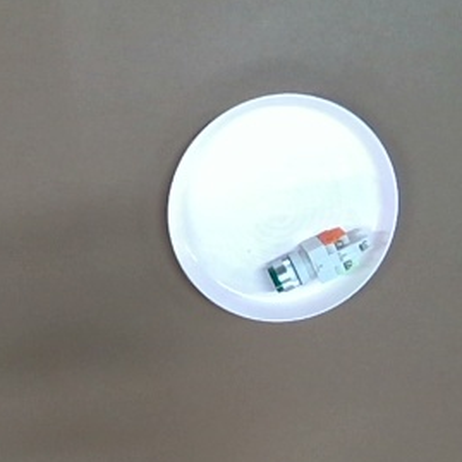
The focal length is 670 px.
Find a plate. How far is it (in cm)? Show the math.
Position in the image: (287, 169)
Endpoints: (169, 207), (397, 207)
Size in the image = 397 - 169 = 228 px
Actual size ≈ 18.5 cm
Depth = focal length · actual size / size in the image = 670 · 18.5 / 228 = 54.4 cm
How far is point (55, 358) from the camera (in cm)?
60.7
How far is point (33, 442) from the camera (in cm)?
63.4
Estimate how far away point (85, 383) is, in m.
0.612
